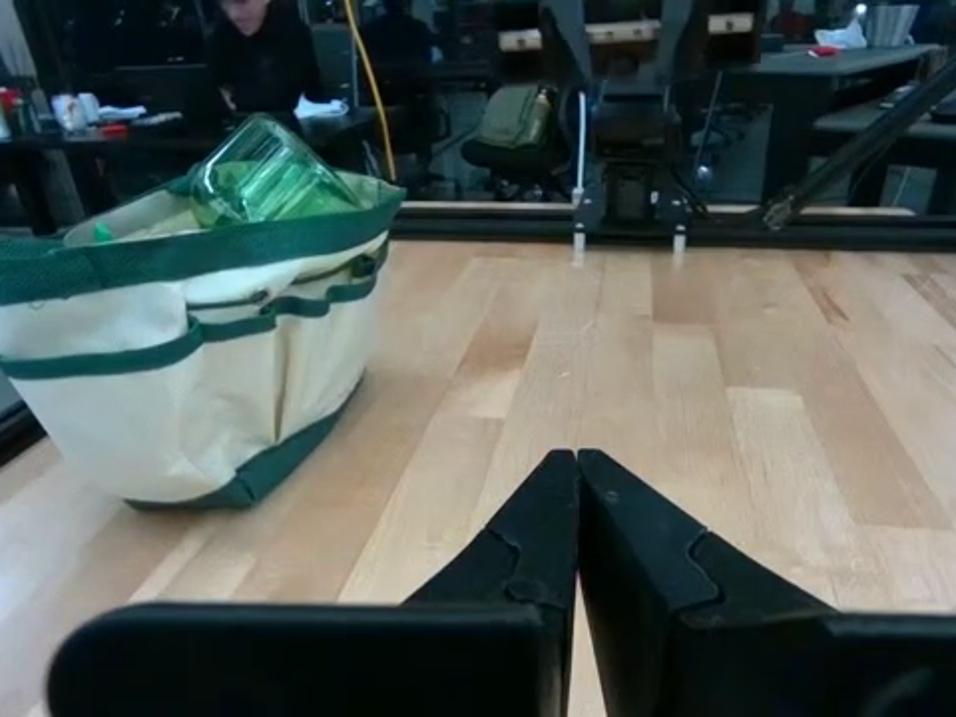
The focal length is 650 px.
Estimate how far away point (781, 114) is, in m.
1.094
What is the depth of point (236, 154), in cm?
32.6
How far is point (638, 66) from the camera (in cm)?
43.8
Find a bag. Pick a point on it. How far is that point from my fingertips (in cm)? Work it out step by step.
Where the fingertips would meet: at (571, 477), depth ≈ 11.0 cm
Bag: at (180, 339), depth ≈ 28.4 cm
Forward = object depth - fingertip depth = 28.4 - 11.0 = 17.4 cm
Right of the fingertips ≈ -15.7 cm
Down from the fingertips ≈ -3.0 cm
Distance = √(forward² + right² + down²) = √(17.4² + (-15.7)² + (-3.0)²) = 23.6 cm
